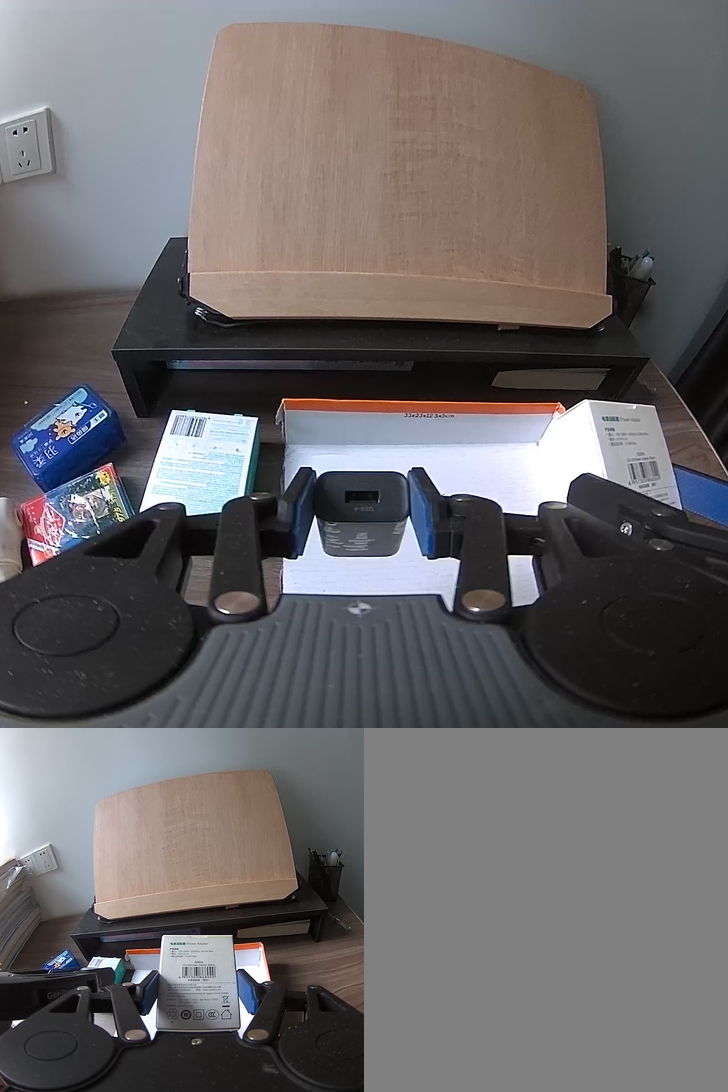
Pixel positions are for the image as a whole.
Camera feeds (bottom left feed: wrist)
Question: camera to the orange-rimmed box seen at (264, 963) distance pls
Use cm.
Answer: Maybe 26.5 centimeters.

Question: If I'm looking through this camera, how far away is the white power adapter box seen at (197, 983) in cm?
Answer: Its depth is about 12.7 centimeters.

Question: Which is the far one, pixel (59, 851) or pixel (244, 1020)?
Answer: Pixel (59, 851), by depth.

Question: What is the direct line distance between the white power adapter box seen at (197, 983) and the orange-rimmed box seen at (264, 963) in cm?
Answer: 17.4 centimeters or so.

